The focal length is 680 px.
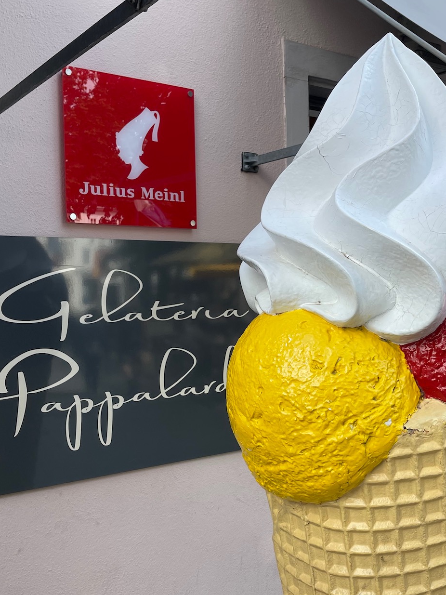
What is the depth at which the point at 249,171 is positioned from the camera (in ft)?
10.4

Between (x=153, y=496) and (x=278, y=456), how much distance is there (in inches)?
69.5

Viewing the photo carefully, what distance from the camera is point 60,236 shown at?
269cm

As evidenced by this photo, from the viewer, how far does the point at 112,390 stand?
276 cm

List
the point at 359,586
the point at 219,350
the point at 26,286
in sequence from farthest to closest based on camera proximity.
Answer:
the point at 219,350 > the point at 26,286 > the point at 359,586

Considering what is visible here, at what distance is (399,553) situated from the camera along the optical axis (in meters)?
1.29

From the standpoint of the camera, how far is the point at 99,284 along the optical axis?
108 inches

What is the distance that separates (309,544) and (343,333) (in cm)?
44

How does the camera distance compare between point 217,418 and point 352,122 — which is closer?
point 352,122

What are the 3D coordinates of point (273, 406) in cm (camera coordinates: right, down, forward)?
(9, 20, 125)

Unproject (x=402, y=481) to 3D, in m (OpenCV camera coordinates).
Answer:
(0.35, 0.35, 1.28)

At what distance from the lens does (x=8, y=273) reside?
2542 mm

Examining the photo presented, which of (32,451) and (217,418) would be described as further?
(217,418)

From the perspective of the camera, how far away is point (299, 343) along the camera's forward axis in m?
1.27

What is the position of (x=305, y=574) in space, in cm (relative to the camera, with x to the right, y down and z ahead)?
(17, 58, 138)

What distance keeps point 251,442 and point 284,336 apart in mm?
220

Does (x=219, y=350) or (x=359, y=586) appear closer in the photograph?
(x=359, y=586)

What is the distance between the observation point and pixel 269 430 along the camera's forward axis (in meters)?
1.27

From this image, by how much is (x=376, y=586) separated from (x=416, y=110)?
982 millimetres

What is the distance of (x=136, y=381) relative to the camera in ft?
9.26

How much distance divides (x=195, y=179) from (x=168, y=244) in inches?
12.7

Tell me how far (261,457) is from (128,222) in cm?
170

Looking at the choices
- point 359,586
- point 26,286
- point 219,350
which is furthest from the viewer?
point 219,350
